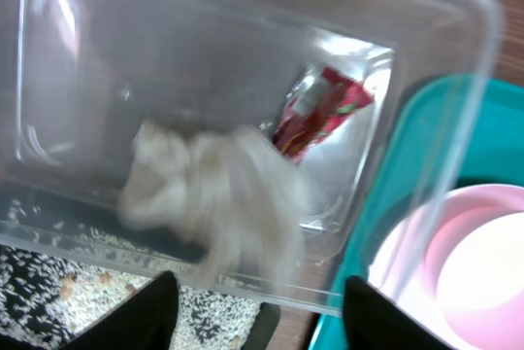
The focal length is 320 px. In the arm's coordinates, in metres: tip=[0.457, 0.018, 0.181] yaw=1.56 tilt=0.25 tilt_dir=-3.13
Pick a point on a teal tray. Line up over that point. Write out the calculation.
Teal tray: pixel (518, 154)
Going straight down, the gripper lands at: (262, 176)
Offset right in the image: about 0.219 m
Offset up in the image: about 0.018 m
Image right, in the arm's axes = (cos(yaw), sin(yaw)) = (cos(1.56), sin(1.56)) = (0.011, 1.000)
Image up, in the arm's axes = (-sin(yaw), cos(yaw)) = (-1.000, 0.011)
Move = offset right * image right + offset up * image up = 0.219 * (0.011, 1.000) + 0.018 * (-1.000, 0.011) = (-0.016, 0.219) m
New position = tip + move = (0.457, 0.018) + (-0.016, 0.219) = (0.441, 0.237) m
Length of the move = sqrt((-0.016)^2 + 0.219^2) = 0.220 m
Already lined up (within 0.02 m)? 0.220 >= 0.02, so no
